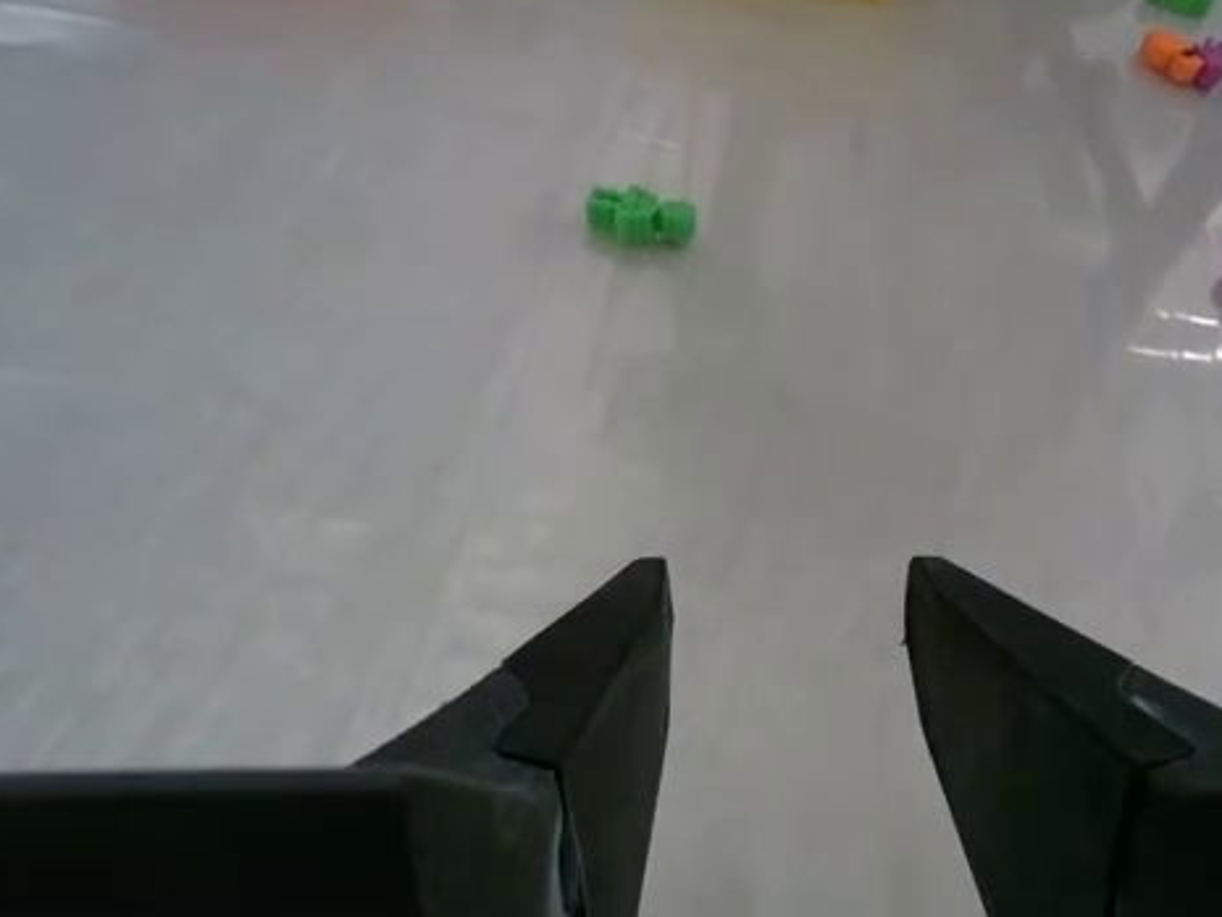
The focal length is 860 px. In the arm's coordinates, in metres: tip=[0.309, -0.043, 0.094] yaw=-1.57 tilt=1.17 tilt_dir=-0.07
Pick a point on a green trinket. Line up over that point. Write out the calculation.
Green trinket: pixel (639, 219)
Spot straight below the gripper: (702, 828)
Offset right in the picture ≈ -0.026 m
Offset up in the picture ≈ 0.172 m
Picture right, in the arm's axes = (cos(yaw), sin(yaw)) = (cos(-1.57), sin(-1.57)) = (0.001, -1.000)
Picture up, in the arm's axes = (-sin(yaw), cos(yaw)) = (1.000, 0.001)
Move = offset right * picture right + offset up * picture up = -0.026 * (0.001, -1.000) + 0.172 * (1.000, 0.001) = (0.172, 0.026) m
Goal = tip + move = (0.309, -0.043) + (0.172, 0.026) = (0.481, -0.017) m
Length of the move = sqrt(0.172^2 + 0.026^2) = 0.174 m
Already lined up (within 0.02 m)? 0.174 >= 0.02, so no
